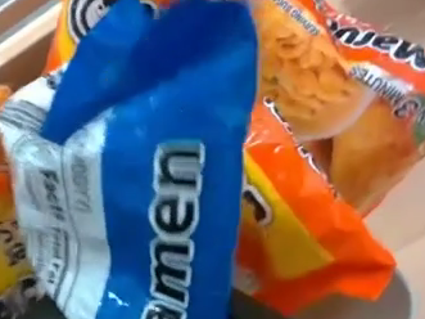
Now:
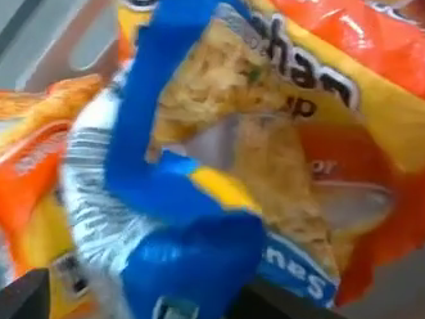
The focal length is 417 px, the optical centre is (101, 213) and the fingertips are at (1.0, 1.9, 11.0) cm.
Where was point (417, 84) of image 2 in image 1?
[317, 230]
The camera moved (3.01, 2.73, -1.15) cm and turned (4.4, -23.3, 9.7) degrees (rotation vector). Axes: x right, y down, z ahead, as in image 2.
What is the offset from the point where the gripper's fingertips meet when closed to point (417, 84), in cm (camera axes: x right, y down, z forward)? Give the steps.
In image 1: (317, 230)
Lens distortion: small
Without the rotation = (317, 230) rotated by (-4.4, 23.3, -9.7) degrees = (614, 206)
Disparity in x = 614 - 417 = 197 px
Pixels from centre = 614 - 101 = 513 px
Depth = (focal length × move right - pixels from centre × move ahead) / disparity = (417 × 3.01 - 513 × (-1.15)) / 197 = (1255.17 - (-589.95)) / 197 = 1845.12 / 197 = 9.4 cm
Right of the camera = (x - centre x) × depth / focal length = (417 - 101) × 9.4 / 417 = 7.1 cm
Down from the camera = (y - centre y) × depth / focal length = (84 - 213) × 9.4 / 417 = -2.9 cm
Offset = (right, down, depth) - fingertips = (7.1, -2.9, 9.4) - (1.0, 1.9, 11.0) = (6.1, -4.8, -1.6) cm
Between the fingers? no
